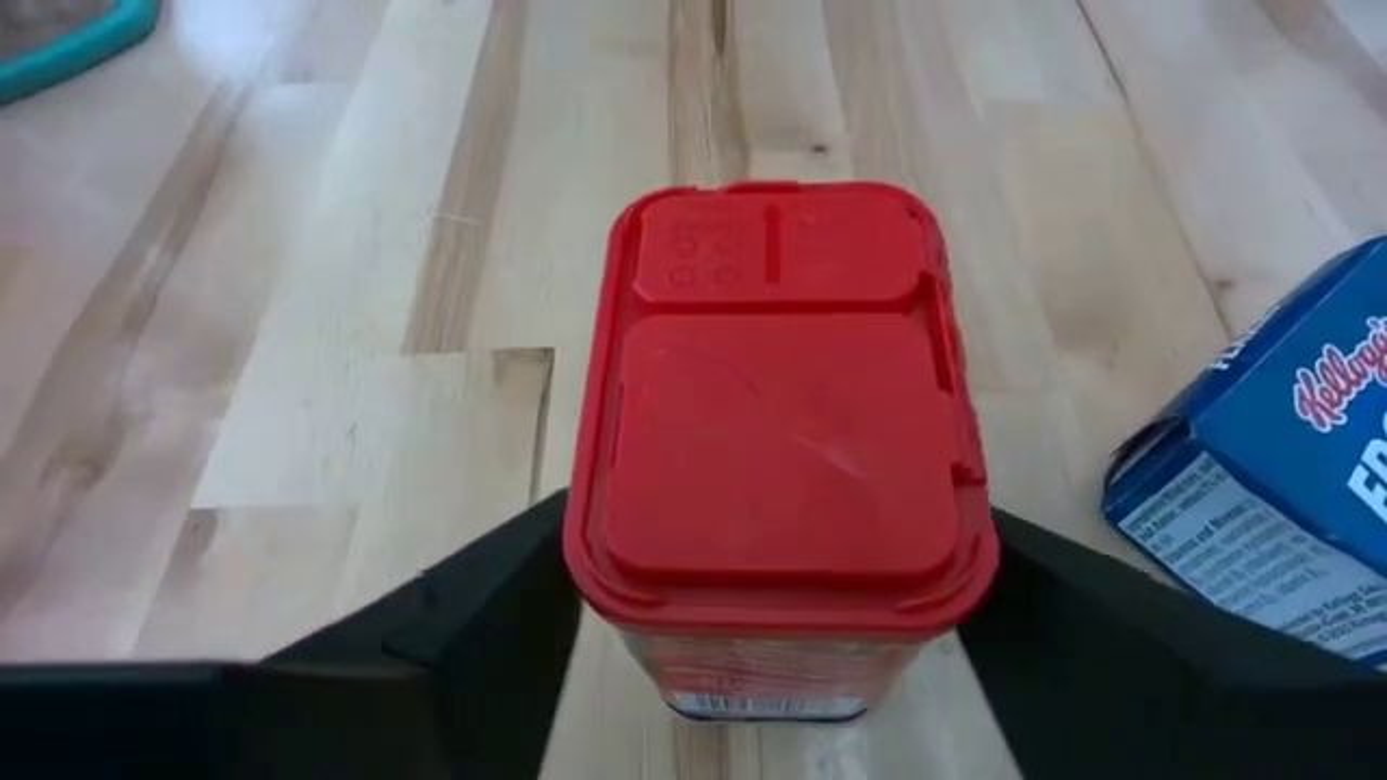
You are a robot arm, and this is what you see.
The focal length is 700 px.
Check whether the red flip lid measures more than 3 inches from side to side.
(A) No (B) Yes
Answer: (A)
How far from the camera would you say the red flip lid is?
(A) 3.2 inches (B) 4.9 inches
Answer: (A)
